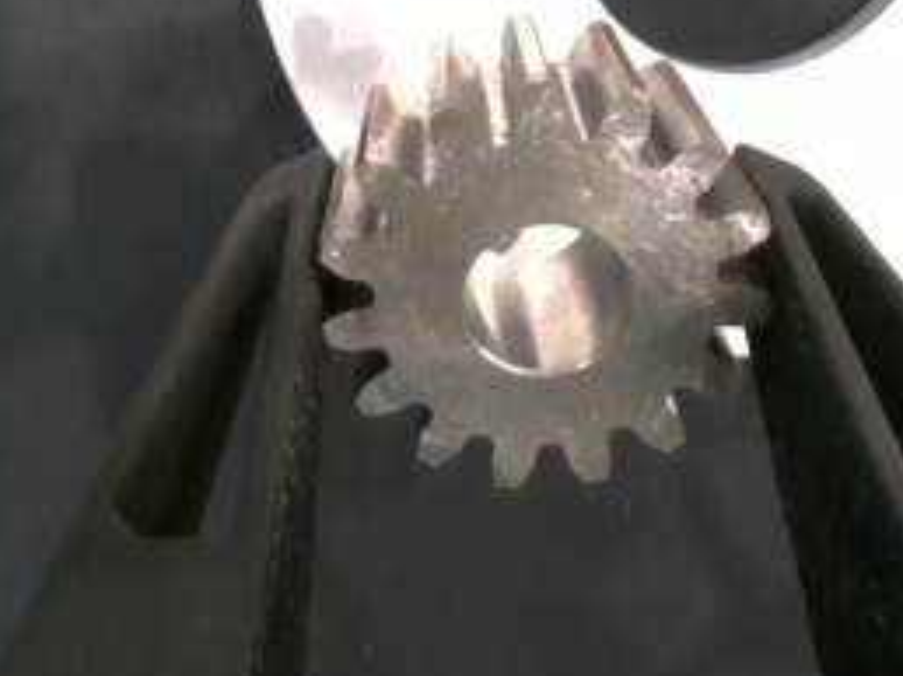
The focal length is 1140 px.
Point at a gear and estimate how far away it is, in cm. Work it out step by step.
Location: (551, 222)
Edge pixels: (323, 252), (743, 252)
Size in pixels = 743 - 323 = 420 px
Physical size ≈ 3.8 cm
Distance from the camera = focal length * physical size / size in pixels = 1140 * 3.8 / 420 = 10.3 cm
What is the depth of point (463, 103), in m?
0.103
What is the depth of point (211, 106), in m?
0.170
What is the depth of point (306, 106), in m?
0.157
